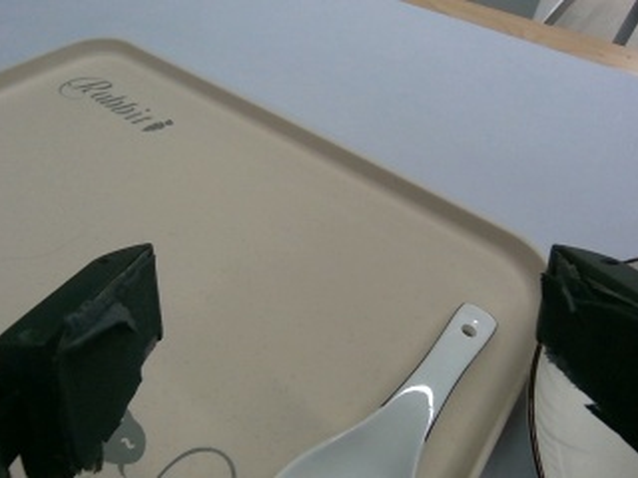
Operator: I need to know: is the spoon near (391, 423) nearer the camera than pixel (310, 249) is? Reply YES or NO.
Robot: YES
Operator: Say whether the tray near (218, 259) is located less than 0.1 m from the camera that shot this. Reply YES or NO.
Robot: NO
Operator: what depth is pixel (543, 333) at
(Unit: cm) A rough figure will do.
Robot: The depth of pixel (543, 333) is 9 cm.
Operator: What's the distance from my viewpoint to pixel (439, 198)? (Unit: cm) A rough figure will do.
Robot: In this image, the depth of pixel (439, 198) is roughly 23 cm.
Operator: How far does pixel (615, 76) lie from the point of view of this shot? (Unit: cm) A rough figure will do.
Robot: The camera sees pixel (615, 76) at a depth of 34 cm.
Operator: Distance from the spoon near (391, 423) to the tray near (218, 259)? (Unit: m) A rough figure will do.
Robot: As the crow flies, the tray near (218, 259) to the spoon near (391, 423) is 0.11 m.
